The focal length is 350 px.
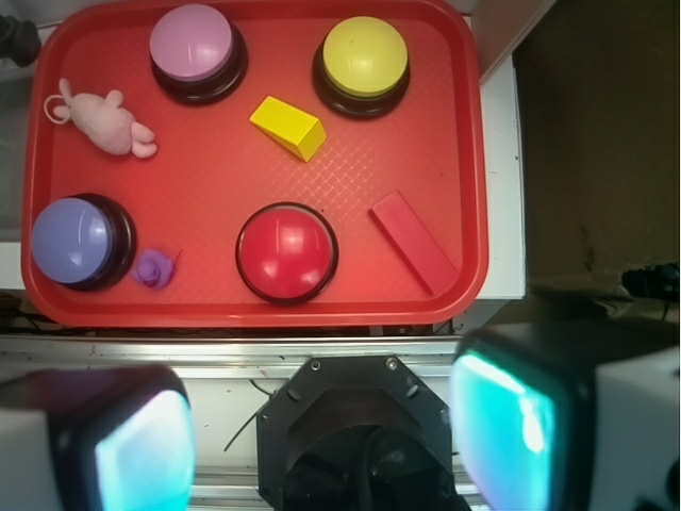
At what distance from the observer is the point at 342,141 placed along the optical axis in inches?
12.92

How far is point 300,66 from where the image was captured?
331 millimetres

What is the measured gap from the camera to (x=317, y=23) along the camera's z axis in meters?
0.335

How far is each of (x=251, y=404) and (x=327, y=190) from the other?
0.676ft

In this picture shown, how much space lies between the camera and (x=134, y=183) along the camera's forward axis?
317 millimetres

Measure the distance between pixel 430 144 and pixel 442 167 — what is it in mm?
25

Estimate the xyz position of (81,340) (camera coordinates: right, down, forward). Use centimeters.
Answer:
(-22.8, 7.5, 31.7)

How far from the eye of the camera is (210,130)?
324mm

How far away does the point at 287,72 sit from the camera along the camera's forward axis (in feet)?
1.084

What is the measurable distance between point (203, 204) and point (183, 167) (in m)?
0.040

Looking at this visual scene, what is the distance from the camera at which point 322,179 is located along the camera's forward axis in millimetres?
325

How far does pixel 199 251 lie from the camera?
0.315m

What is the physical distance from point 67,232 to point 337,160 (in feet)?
0.790

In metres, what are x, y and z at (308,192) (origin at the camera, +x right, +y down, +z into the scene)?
(-0.014, -0.063, 0.323)

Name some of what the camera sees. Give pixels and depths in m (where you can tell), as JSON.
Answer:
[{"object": "pink button", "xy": [195, 48], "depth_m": 0.292}, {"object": "pale-pink plush bunny", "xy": [108, 120], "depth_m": 0.296}, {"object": "purple duck", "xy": [155, 268]}, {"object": "red tray", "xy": [214, 244], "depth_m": 0.316}, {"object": "red bar", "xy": [414, 242], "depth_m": 0.317}, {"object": "yellow wedge", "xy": [287, 127]}]
